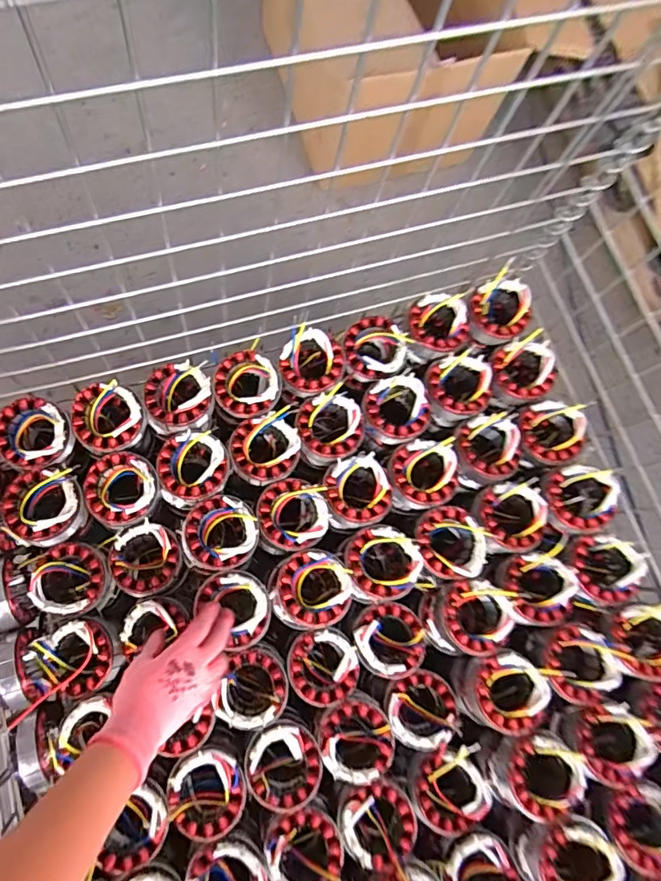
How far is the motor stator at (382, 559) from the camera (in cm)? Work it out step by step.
Endpoints: (343, 563), (423, 563)
True span ≈ 9.8 cm
Span in the image = 423 - 343 = 80 px
Focal length ≈ 500 px
Distance from the camera = focal length * true span / span in the image = 500 * 9.8 / 80 = 61.2 cm
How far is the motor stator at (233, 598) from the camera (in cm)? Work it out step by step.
Endpoints: (207, 578), (263, 637)
True span ≈ 9.3 cm
Span in the image = sqrt((263 - 207)^2 + (637 - 578)^2) = 81 px
Distance from the camera = focal length * true span / span in the image = 500 * 9.3 / 81 = 57.4 cm
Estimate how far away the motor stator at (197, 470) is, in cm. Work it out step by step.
Endpoints: (190, 431), (190, 508)
True span ≈ 9.6 cm
Span in the image = 508 - 431 = 77 px
Distance from the camera = focal length * true span / span in the image = 500 * 9.6 / 77 = 62.3 cm
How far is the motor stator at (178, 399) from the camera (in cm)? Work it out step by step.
Endpoints: (170, 363), (170, 436)
True span ≈ 9.4 cm
Span in the image = 436 - 363 = 73 px
Distance from the camera = focal length * true span / span in the image = 500 * 9.4 / 73 = 64.4 cm
